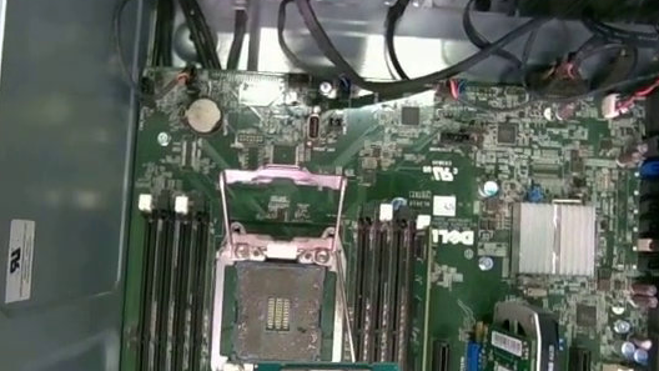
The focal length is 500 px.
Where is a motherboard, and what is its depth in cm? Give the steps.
Position in the image: (443, 239)
Edge pixels: (128, 262), (645, 299)
Size in pixels = √((645 - 128)² + (299 - 262)²) = 518 px
Real size ≈ 30.4 cm
Distance from the camera = focal length × real size / size in pixels = 500 × 30.4 / 518 = 29.3 cm
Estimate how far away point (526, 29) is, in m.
0.277
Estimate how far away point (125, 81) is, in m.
0.277
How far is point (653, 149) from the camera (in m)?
0.288
